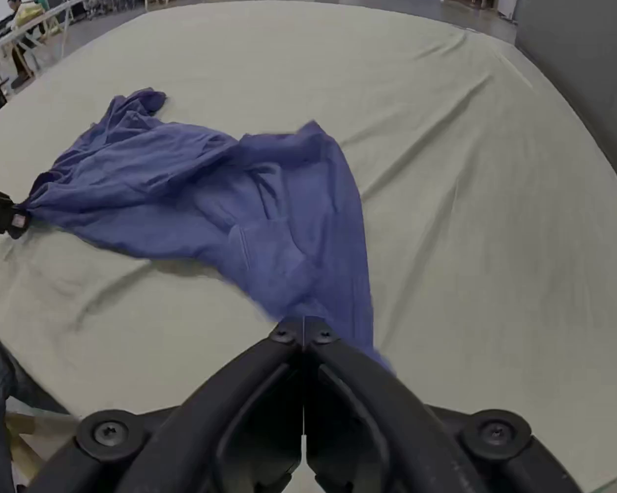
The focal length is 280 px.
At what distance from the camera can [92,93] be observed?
19.66 inches

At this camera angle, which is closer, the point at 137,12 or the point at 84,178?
the point at 84,178

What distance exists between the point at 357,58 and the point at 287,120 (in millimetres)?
315

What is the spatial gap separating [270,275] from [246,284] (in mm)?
25

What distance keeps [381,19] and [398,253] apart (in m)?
0.963

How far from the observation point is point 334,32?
659 millimetres

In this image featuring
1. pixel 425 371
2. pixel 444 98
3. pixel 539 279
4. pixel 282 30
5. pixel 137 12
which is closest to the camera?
pixel 425 371

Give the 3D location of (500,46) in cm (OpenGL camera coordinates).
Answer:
(77.6, 74.1, -72.6)

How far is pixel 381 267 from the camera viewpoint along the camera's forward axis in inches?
11.22

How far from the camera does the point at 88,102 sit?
0.475 m

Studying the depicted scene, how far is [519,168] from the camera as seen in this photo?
0.366m

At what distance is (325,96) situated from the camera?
451 mm

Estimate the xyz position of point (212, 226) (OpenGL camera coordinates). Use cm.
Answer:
(-10.4, 1.9, -29.0)

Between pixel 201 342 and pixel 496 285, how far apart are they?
31.2 cm

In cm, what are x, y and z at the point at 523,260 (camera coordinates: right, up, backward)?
(26.7, -3.0, -28.4)

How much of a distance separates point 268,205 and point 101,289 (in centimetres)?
21.3

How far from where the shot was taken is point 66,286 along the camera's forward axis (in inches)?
9.70

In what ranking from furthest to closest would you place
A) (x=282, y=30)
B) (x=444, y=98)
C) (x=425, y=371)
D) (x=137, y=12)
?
(x=137, y=12), (x=282, y=30), (x=444, y=98), (x=425, y=371)

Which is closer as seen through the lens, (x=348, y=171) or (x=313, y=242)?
(x=313, y=242)

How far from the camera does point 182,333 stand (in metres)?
0.243

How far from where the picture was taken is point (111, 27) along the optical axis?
9.264ft

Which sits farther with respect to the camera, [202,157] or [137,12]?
[137,12]

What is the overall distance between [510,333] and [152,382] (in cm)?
35.4
